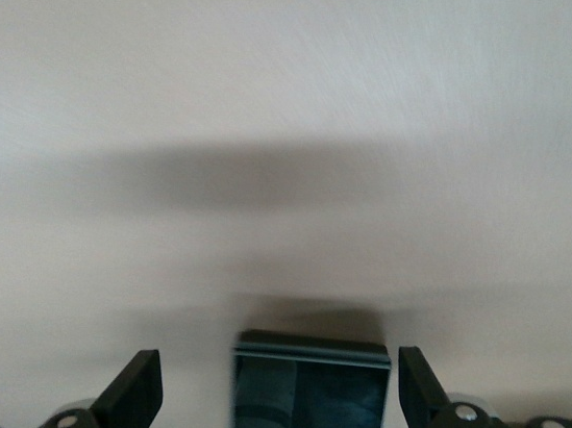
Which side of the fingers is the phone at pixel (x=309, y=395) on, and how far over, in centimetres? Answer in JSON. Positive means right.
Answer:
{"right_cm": 1.2}
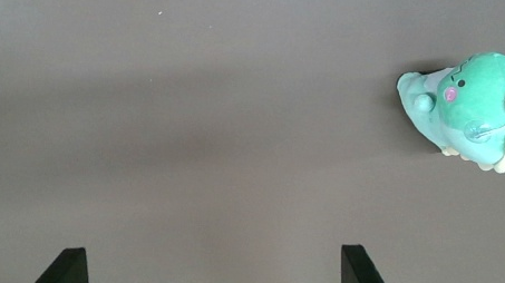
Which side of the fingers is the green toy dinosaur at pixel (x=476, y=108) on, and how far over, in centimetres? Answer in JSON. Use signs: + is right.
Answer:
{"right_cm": 26.3}
